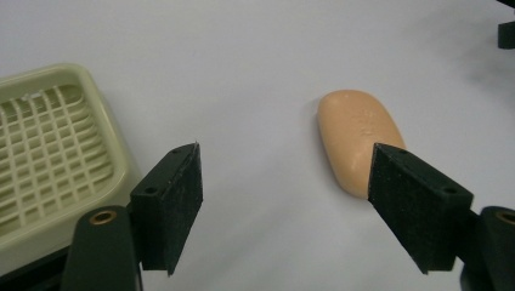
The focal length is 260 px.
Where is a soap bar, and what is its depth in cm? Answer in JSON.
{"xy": [355, 132], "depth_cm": 17.7}
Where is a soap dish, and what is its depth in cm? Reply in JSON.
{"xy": [49, 150], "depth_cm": 16.4}
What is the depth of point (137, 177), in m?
0.16
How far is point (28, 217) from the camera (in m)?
0.14
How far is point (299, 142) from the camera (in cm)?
20.1
